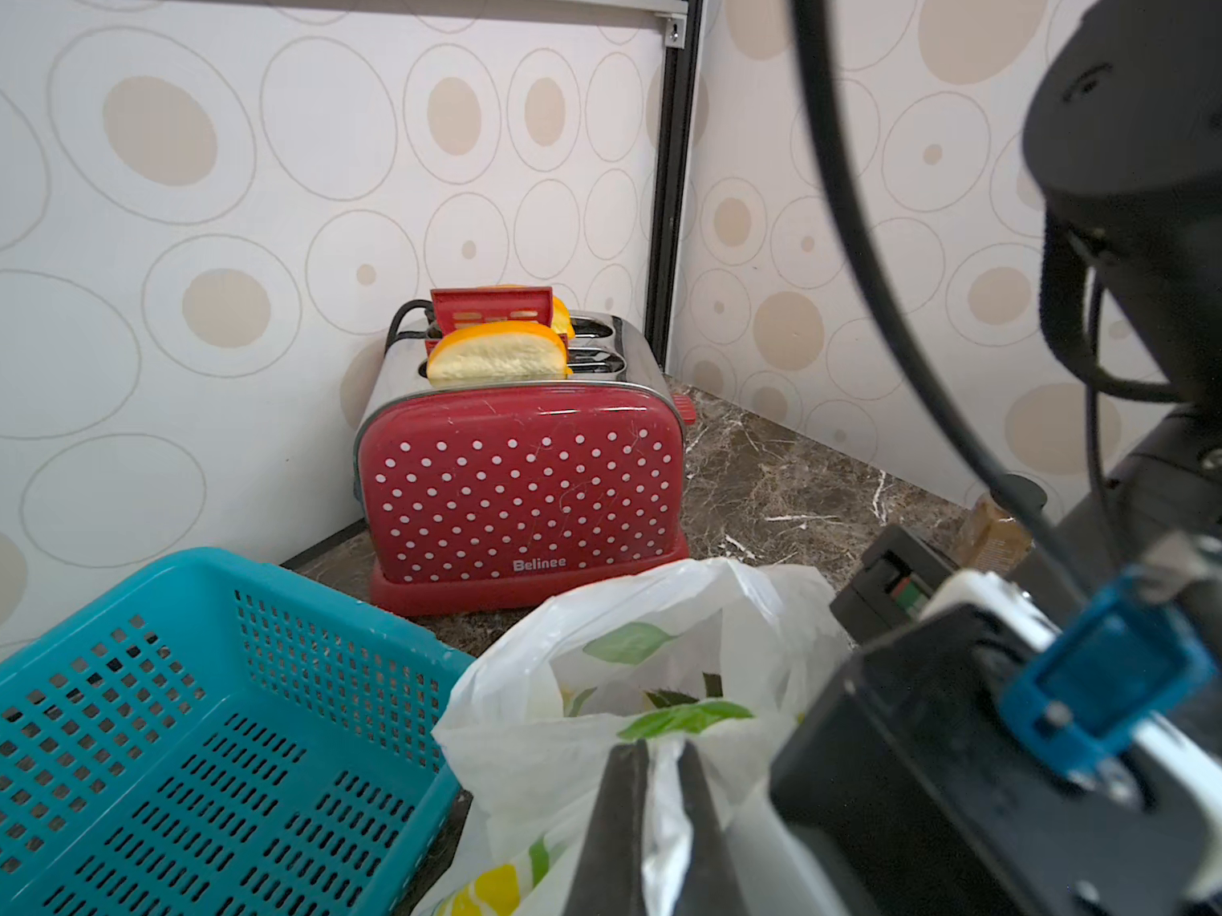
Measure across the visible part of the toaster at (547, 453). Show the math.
Real size ≈ 23.7 cm
Edge pixels: (355, 453), (684, 453)
Size in pixels = 684 − 355 = 329 px
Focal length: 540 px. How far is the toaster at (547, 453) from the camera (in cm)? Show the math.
Depth = focal length × real size ÷ size in pixels = 540 × 23.7 ÷ 329 = 38.9 cm
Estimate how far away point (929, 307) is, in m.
0.634
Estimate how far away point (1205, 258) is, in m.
0.084
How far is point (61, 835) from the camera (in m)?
0.315
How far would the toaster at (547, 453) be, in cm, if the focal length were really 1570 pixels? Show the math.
Depth = focal length × real size ÷ size in pixels = 1570 × 23.7 ÷ 329 = 113.1 cm
